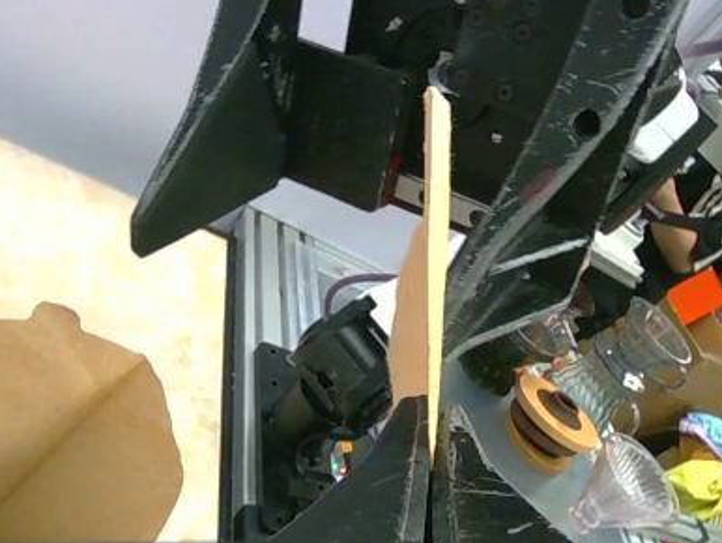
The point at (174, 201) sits 21.8 centimeters from the camera.
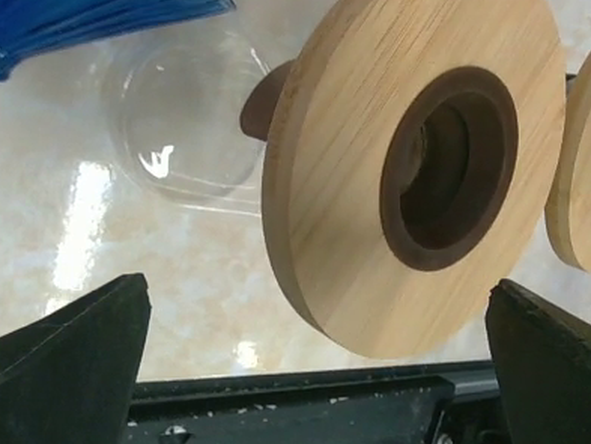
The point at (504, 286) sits 13.5 centimeters from the camera.
